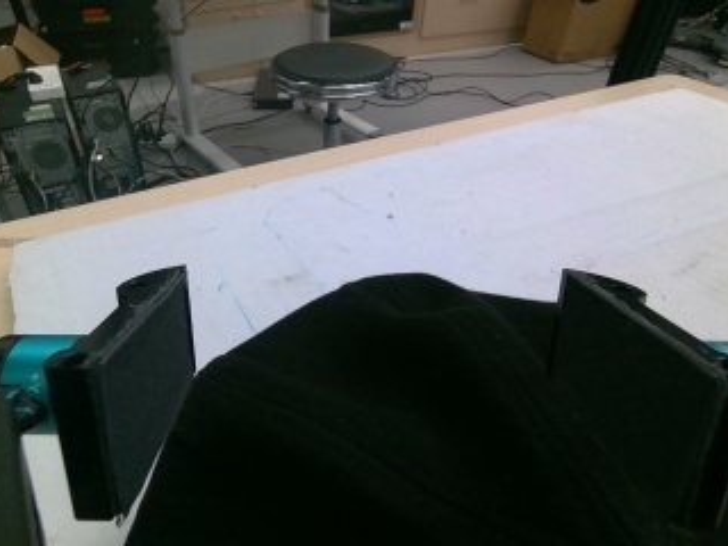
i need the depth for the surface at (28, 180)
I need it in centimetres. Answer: The depth is 120.8 cm.
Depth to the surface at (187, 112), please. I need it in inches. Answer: It's 67.6 in away.
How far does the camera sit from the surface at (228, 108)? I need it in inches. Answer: Around 84.4 in.
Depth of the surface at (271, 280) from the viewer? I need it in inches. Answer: About 13.1 in.
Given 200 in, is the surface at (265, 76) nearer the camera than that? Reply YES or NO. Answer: YES
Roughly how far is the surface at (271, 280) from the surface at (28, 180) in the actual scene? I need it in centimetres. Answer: About 121.6 cm, straight-line.
